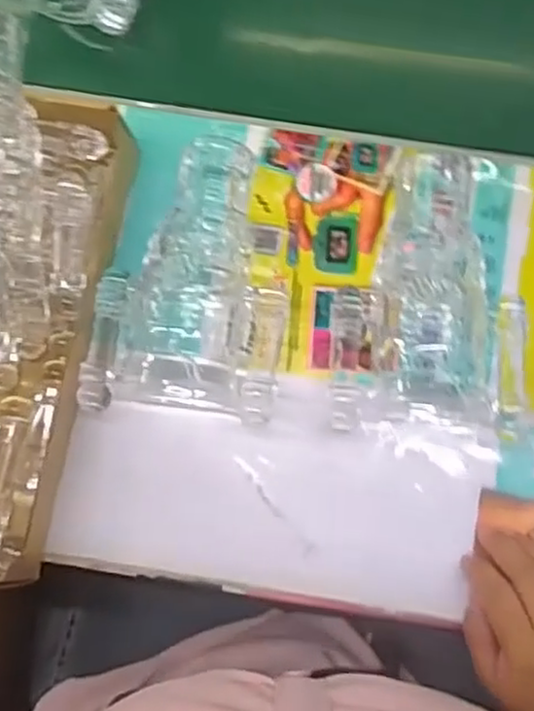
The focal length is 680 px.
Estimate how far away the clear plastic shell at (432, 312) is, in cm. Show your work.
Edges: (467, 157), (446, 471)
Actual size: about 21.0 cm
Apparent size = sqrt((467 - 446)^2 + (471 - 157)^2) = 315 px
Depth = focal length * actual size / apparent size = 680 * 21.0 / 315 = 45.3 cm
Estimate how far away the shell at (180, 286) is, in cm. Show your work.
Edges: (204, 136), (204, 410)
Actual size: about 18.4 cm
Apparent size = 410 - 136 = 274 px
Depth = focal length * actual size / apparent size = 680 * 18.4 / 274 = 45.7 cm
